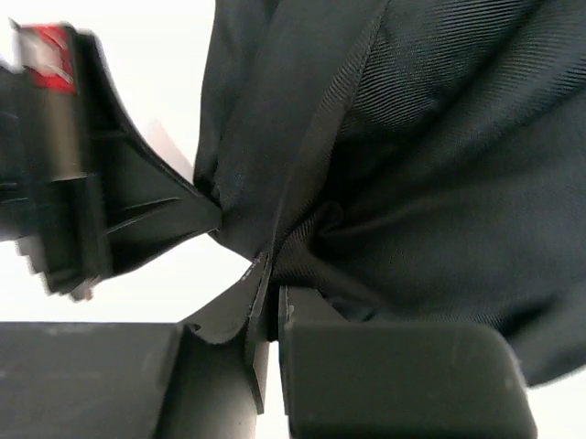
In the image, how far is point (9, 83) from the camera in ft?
0.392

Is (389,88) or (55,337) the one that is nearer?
(55,337)

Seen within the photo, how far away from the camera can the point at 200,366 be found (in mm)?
48

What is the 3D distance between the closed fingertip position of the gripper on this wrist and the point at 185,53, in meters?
0.125

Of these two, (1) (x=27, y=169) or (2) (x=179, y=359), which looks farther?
(1) (x=27, y=169)

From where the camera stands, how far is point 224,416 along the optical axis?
0.064 metres

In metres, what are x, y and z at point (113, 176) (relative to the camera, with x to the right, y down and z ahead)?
(-0.086, -0.023, 0.170)

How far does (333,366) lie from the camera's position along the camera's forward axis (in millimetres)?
33

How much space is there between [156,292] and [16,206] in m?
0.134

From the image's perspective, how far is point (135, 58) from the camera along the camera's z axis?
7.60 inches

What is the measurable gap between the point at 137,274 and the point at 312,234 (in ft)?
0.587

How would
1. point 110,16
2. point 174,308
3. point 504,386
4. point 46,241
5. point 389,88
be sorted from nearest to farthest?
point 504,386 → point 389,88 → point 46,241 → point 110,16 → point 174,308

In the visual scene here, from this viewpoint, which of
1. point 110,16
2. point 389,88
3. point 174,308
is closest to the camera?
point 389,88

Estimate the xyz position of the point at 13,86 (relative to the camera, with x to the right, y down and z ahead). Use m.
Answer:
(-0.095, -0.047, 0.120)

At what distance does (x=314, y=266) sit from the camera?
0.119 m

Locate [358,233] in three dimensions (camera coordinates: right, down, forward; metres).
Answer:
(0.023, 0.003, 0.125)

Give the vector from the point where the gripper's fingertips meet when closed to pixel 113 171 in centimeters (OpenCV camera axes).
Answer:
(-7.9, -4.2, 2.0)

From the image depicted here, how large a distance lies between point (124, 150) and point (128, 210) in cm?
3.3

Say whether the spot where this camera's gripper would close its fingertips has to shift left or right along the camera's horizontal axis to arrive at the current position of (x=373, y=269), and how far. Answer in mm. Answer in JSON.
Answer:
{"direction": "right", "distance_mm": 34}

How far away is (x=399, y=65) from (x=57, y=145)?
12.7cm

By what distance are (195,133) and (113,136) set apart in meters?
0.054

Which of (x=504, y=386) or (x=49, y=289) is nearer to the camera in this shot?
(x=504, y=386)

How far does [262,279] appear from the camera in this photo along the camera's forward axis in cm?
11.4

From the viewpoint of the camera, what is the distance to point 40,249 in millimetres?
140

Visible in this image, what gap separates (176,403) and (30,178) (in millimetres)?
129

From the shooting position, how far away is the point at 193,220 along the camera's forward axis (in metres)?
0.207

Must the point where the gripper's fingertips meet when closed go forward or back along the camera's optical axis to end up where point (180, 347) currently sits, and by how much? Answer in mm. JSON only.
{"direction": "back", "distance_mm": 109}
